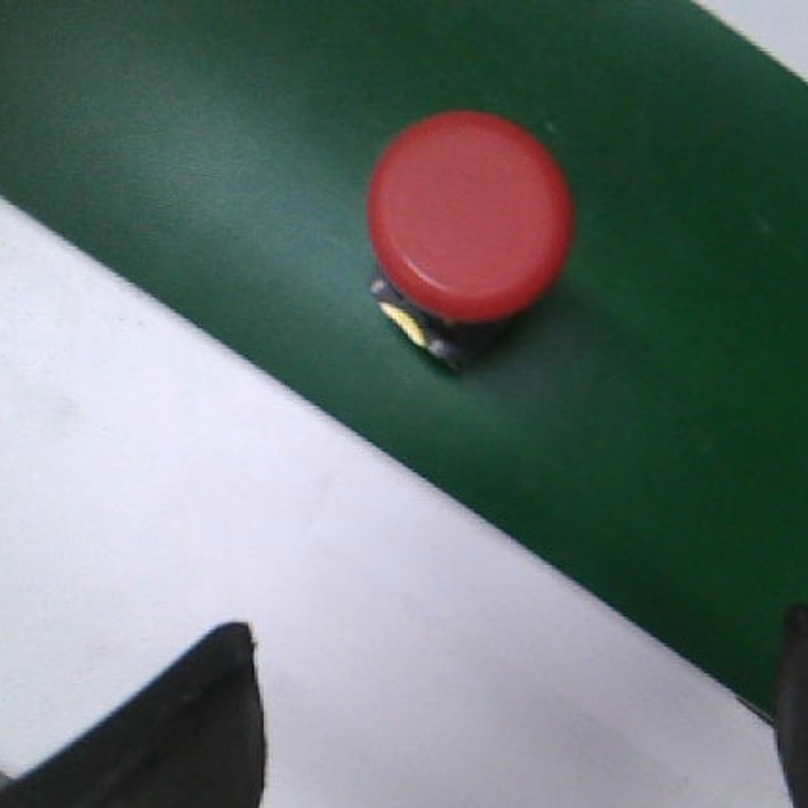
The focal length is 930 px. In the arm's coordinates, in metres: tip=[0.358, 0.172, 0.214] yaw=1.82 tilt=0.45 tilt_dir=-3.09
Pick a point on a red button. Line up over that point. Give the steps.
Red button: at (469, 198)
Where the gripper would land: (481, 575)
Offset right in the image ≈ -0.006 m
Offset up in the image ≈ 0.087 m
Image right, in the arm's axes = (cos(yaw), sin(yaw)) = (cos(1.82), sin(1.82)) = (-0.247, 0.969)
Image up, in the arm's axes = (-sin(yaw), cos(yaw)) = (-0.969, -0.247)
Move = offset right × image right + offset up × image up = -0.006 × (-0.247, 0.969) + 0.087 × (-0.969, -0.247) = (-0.083, -0.027) m
Goal = tip + move = (0.358, 0.172) + (-0.083, -0.027) = (0.275, 0.145) m
Distance to move = √((-0.083)² + (-0.027)²) = 0.087 m
Lined up already (within 0.02 m)? 0.087 ≥ 0.02, so no
